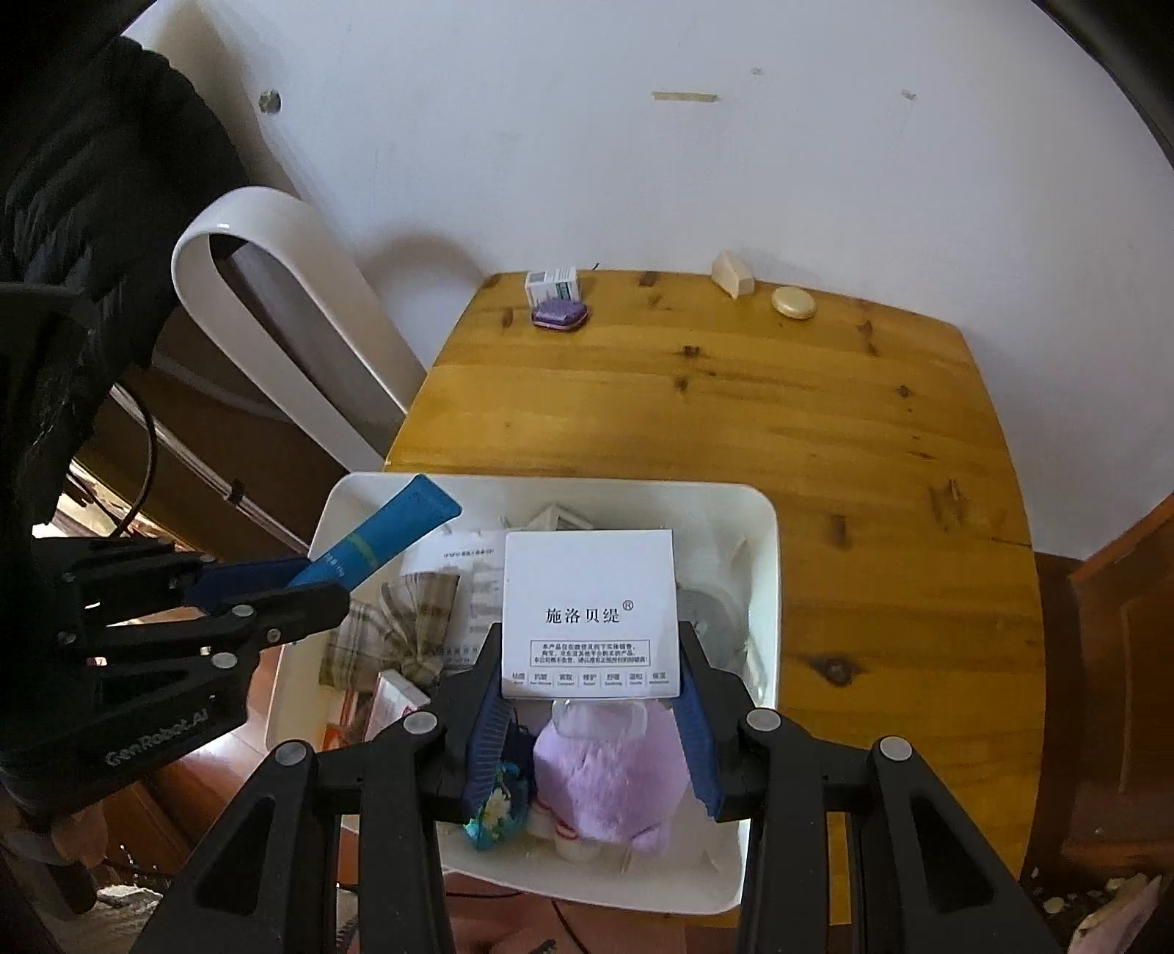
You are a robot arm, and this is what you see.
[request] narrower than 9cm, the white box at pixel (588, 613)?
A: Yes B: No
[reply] A
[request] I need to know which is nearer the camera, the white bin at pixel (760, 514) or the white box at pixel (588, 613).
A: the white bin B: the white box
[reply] B
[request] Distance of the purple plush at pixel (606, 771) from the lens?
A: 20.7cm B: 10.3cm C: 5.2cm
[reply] A
